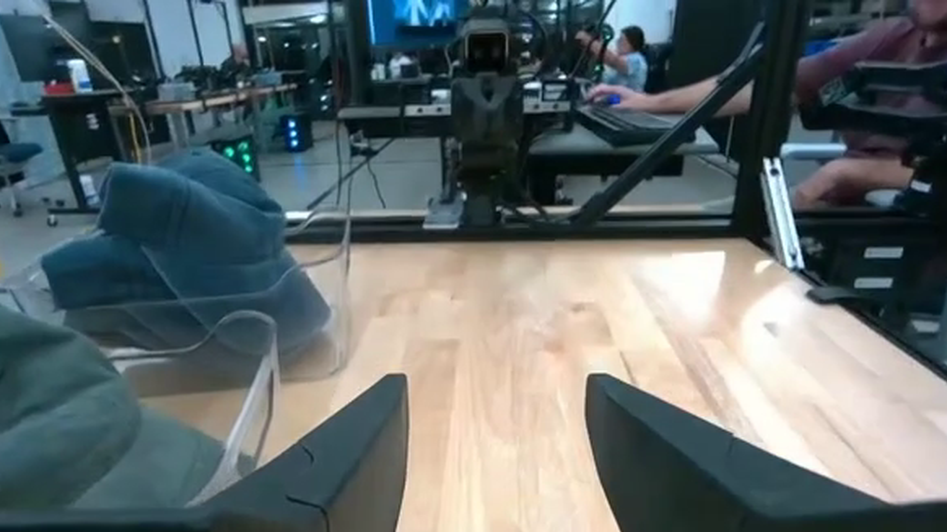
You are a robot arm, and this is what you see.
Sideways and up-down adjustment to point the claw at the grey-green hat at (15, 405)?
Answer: It needs 206 mm left and 72 mm down.
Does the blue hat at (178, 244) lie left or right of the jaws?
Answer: left
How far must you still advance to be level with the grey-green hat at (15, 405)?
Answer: I'd say 110 mm.
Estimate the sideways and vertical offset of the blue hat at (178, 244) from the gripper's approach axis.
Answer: It's 208 mm left and 40 mm down.
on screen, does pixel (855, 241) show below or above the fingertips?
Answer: Pixel (855, 241) appears above the fingertips in the 2D image.
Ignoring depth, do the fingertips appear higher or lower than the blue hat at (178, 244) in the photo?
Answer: The fingertips are lower in the photo.
